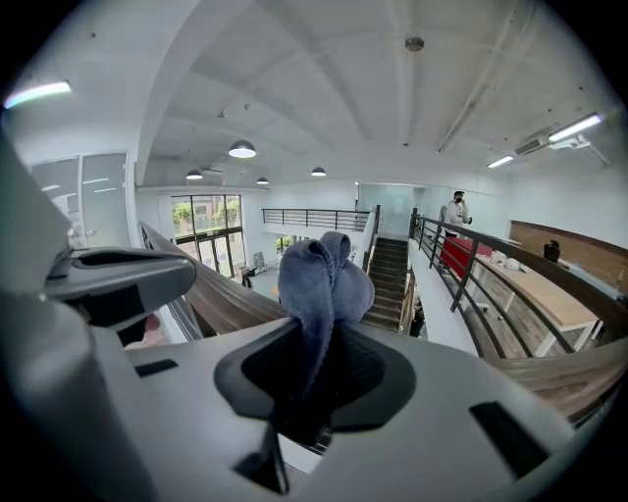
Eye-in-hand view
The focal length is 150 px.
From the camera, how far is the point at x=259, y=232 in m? 8.69 meters
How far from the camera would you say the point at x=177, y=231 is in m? 5.14 meters
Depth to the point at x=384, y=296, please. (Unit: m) 4.14 meters
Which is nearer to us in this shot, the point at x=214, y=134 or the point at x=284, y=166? The point at x=214, y=134
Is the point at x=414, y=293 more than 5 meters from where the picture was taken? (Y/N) N
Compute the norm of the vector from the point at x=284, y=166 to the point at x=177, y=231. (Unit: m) 5.89 meters
